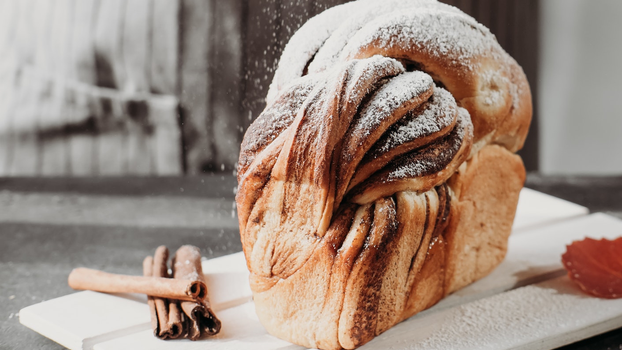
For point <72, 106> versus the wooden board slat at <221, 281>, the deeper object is point <72, 106>.
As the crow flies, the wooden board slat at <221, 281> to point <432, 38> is 0.187 meters.
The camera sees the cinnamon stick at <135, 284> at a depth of 0.708 meters.
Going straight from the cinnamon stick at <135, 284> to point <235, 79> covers 0.124 meters.
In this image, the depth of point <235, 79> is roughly 0.728 meters.
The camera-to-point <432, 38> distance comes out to 0.705 meters.
